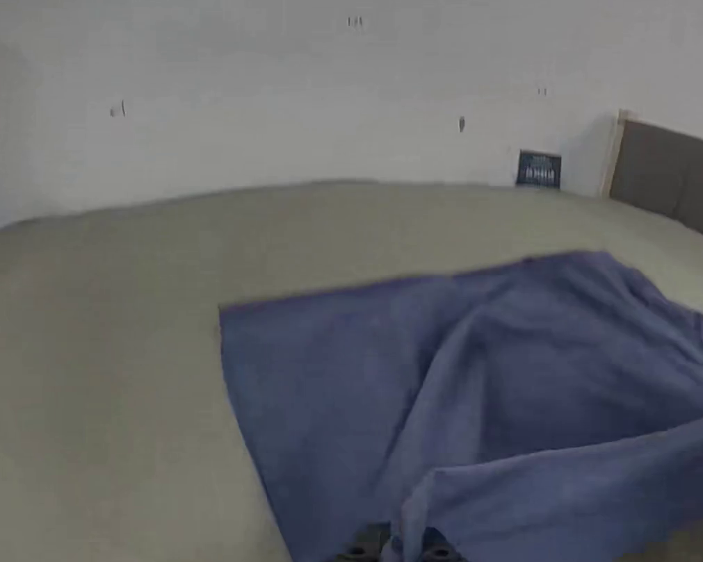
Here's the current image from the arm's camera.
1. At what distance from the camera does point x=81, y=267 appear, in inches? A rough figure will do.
22 in
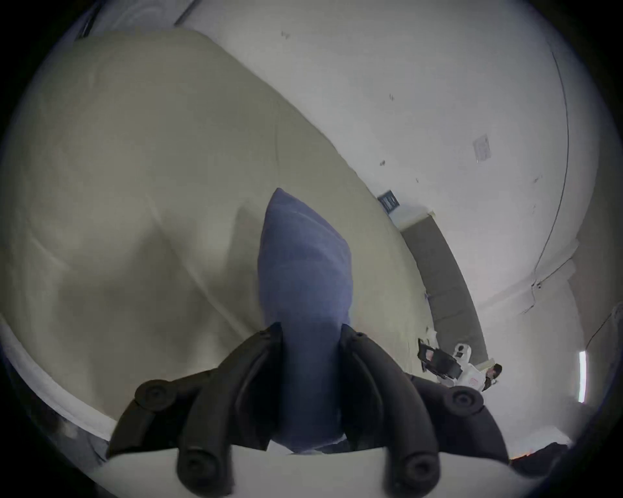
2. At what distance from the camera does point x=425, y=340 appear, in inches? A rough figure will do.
28 in
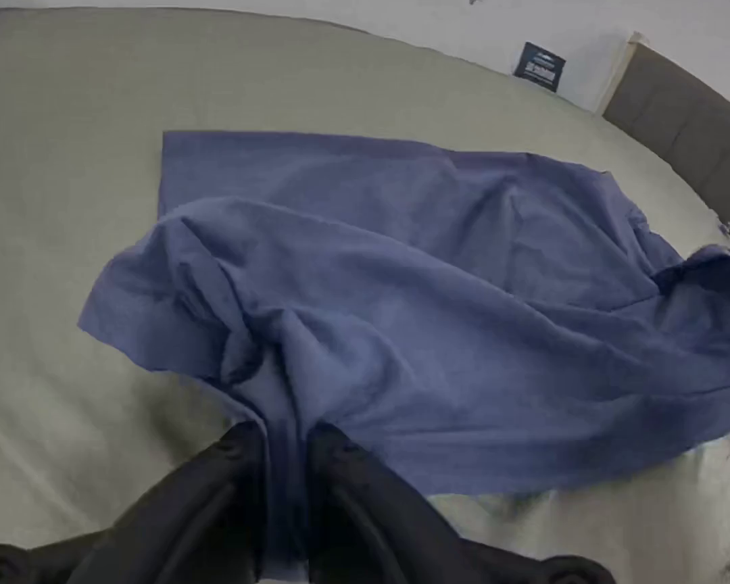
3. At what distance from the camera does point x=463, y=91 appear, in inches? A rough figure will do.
25 in
